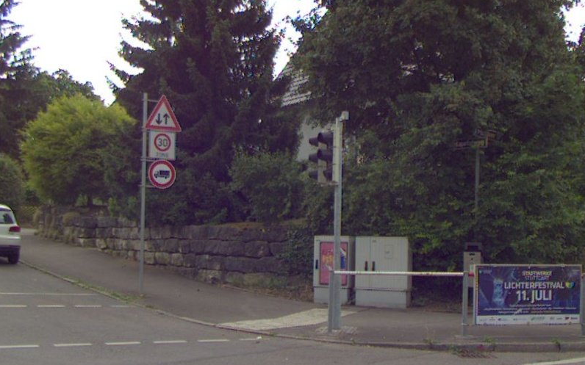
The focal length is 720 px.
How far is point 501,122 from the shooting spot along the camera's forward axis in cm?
1527

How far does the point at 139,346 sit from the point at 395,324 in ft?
14.8

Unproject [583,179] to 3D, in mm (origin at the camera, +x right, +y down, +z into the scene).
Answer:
(7139, -46, 18214)

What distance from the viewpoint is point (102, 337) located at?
31.3ft

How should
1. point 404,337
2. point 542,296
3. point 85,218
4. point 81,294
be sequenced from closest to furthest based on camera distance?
1. point 404,337
2. point 542,296
3. point 81,294
4. point 85,218

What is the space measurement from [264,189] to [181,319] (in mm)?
6982

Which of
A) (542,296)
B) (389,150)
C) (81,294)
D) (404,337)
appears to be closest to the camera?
(404,337)

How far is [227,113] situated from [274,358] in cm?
1480

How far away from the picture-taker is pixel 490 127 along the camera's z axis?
1530 centimetres

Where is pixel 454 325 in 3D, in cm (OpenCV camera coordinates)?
(262, 224, 1173)

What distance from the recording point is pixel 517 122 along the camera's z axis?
15740 mm

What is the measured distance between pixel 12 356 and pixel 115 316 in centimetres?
372

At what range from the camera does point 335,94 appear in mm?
16727

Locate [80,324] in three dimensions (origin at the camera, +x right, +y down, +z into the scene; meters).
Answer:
(-3.19, 2.05, 10.60)

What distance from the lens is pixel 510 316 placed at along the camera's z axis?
11.4 meters

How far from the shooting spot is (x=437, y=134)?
14.4m

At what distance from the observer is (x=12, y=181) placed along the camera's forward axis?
39837 millimetres

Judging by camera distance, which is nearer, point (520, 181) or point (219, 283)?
point (520, 181)

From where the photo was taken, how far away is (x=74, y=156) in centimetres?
2716

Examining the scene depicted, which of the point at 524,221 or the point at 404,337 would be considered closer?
the point at 404,337

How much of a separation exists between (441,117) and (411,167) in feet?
3.71

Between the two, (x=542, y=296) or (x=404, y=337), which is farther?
(x=542, y=296)

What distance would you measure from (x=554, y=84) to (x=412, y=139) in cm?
316
